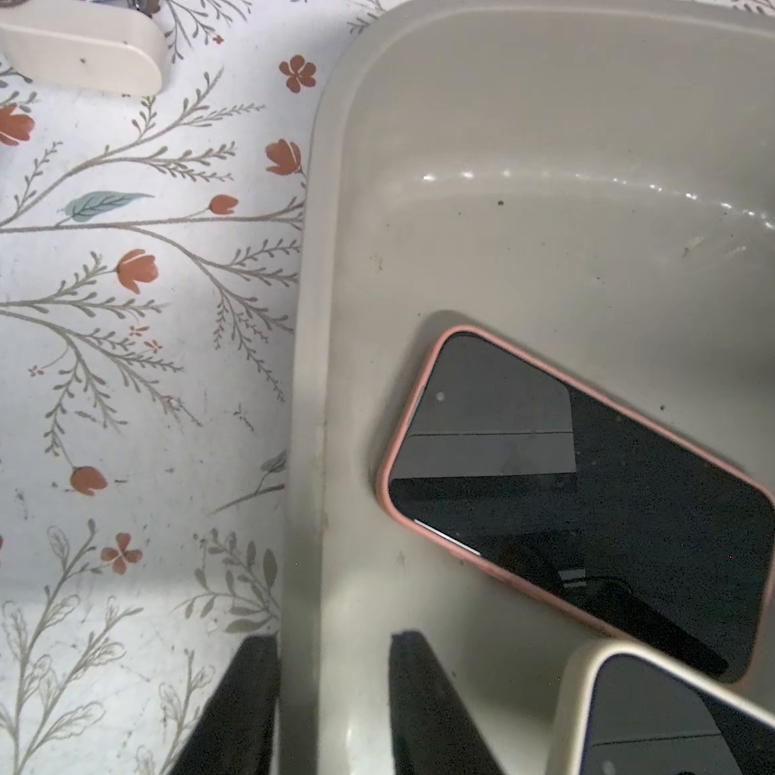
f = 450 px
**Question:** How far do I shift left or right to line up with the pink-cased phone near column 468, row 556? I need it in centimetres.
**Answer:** right 4.8

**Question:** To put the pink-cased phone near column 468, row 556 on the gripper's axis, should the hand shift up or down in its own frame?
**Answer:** down

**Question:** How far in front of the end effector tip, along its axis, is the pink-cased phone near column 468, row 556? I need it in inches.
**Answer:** 2.0

